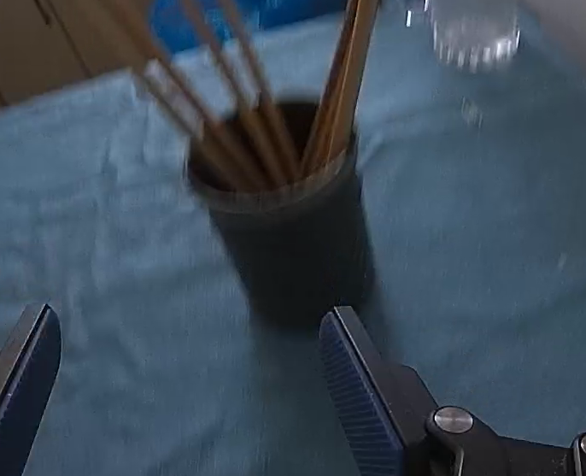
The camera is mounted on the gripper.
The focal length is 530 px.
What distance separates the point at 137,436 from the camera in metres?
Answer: ~0.259 meters
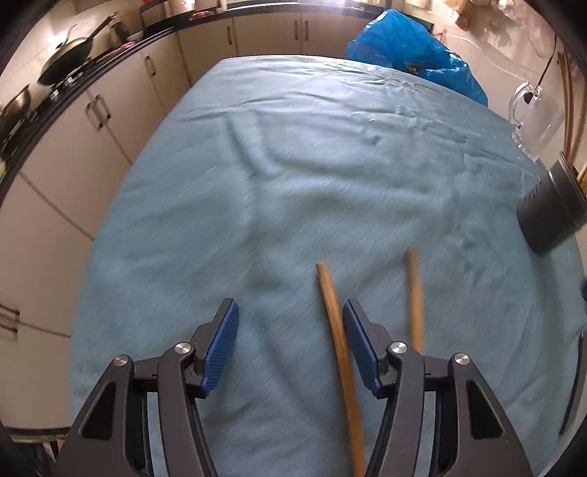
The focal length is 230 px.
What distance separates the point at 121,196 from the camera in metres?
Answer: ~0.162 meters
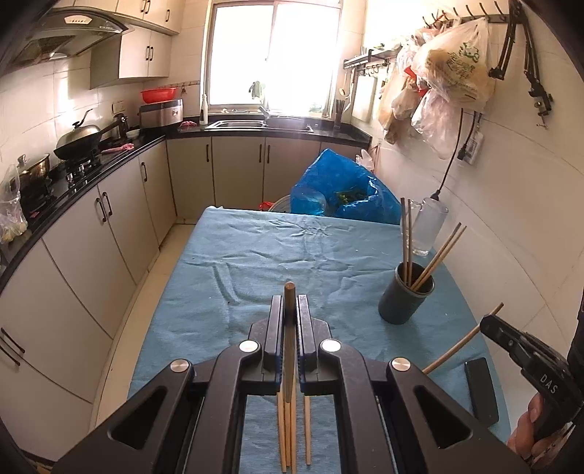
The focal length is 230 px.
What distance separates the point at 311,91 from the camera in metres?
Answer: ~1.681 meters
